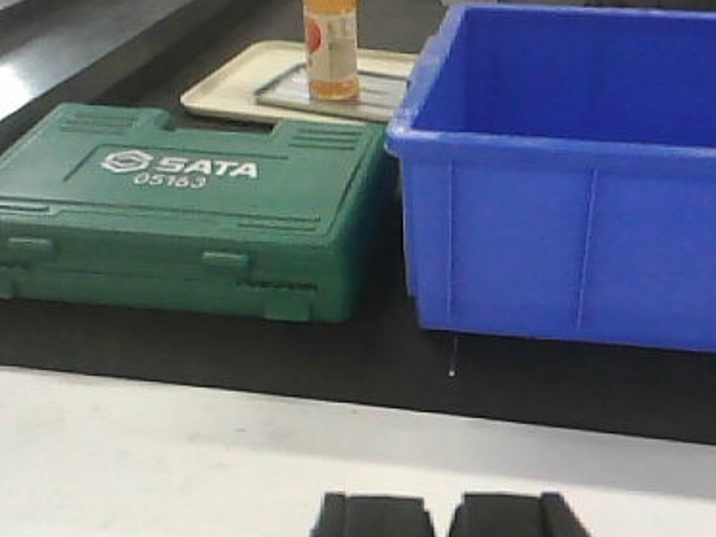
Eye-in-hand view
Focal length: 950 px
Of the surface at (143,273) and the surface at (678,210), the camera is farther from the surface at (143,273).
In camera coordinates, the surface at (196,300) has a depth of 76.9 centimeters.
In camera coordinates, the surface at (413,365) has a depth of 73.3 centimeters.
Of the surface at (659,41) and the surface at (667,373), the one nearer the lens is the surface at (667,373).
